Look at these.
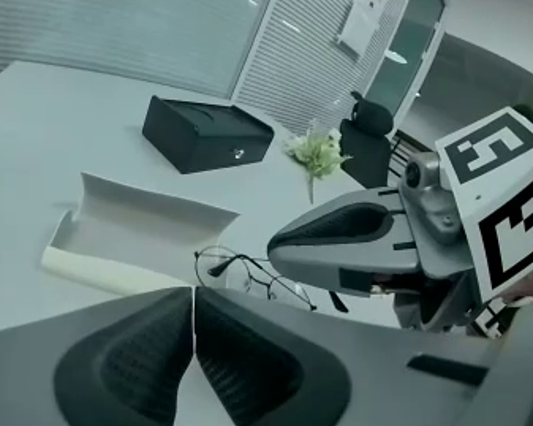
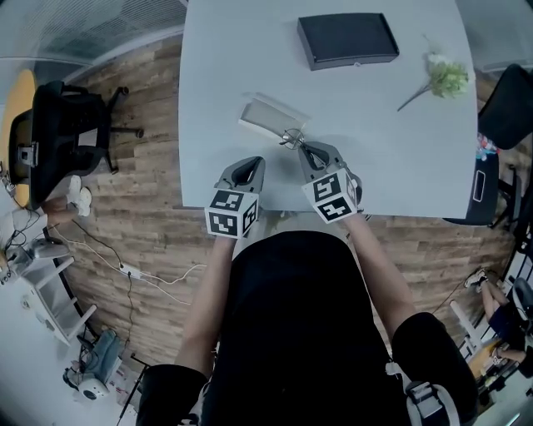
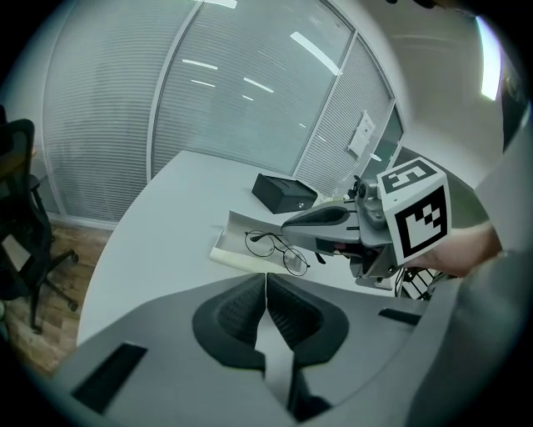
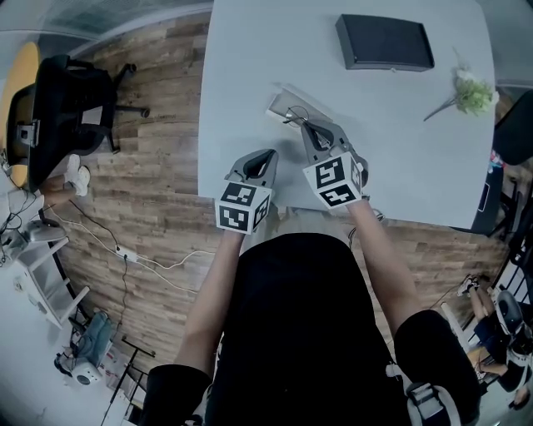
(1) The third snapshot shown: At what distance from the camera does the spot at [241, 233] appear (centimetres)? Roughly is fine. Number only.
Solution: 27
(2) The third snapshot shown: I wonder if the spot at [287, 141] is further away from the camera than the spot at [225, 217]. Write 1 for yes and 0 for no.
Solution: 1
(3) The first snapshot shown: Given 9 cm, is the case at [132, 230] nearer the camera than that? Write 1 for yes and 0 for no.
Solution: 0
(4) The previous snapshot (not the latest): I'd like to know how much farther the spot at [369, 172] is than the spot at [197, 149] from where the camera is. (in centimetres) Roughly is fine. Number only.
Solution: 110
